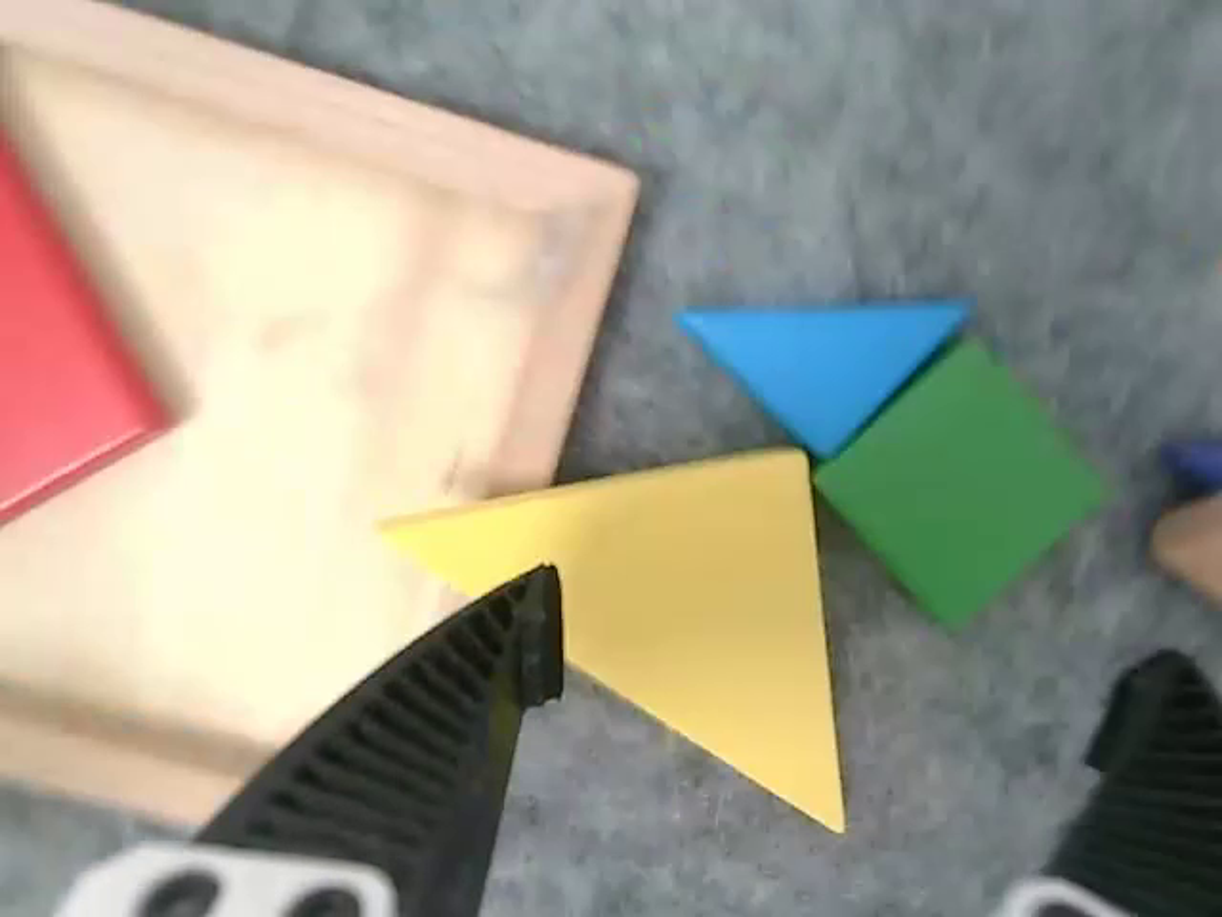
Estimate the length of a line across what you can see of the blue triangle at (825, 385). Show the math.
Physical size: about 2.4 cm
Edge pixels: (823, 307), (828, 456)
Apparent size = sqrt((828 - 823)^2 + (456 - 307)^2) = 149 px
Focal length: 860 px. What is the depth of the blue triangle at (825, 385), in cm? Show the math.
Depth = focal length * physical size / apparent size = 860 * 2.4 / 149 = 13.9 cm
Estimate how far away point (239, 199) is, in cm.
14.3
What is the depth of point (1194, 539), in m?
0.146
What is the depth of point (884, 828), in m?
0.158
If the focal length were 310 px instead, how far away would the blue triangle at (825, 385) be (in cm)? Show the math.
Depth = focal length * physical size / apparent size = 310 * 2.4 / 149 = 5.0 cm
